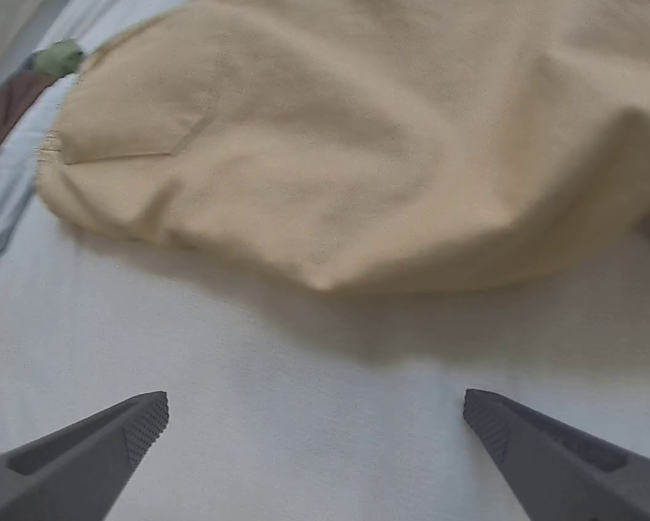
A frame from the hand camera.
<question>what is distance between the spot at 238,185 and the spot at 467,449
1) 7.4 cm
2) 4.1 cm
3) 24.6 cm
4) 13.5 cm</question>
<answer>4) 13.5 cm</answer>
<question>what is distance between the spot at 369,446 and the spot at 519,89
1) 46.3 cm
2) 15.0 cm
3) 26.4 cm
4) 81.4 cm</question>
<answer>2) 15.0 cm</answer>
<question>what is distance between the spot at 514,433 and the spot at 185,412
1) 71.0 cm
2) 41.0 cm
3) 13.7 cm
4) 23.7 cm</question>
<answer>3) 13.7 cm</answer>
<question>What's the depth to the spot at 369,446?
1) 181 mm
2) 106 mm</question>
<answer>2) 106 mm</answer>
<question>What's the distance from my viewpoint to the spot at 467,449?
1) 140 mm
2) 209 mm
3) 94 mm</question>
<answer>3) 94 mm</answer>
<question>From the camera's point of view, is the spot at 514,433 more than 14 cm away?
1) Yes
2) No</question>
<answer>2) No</answer>
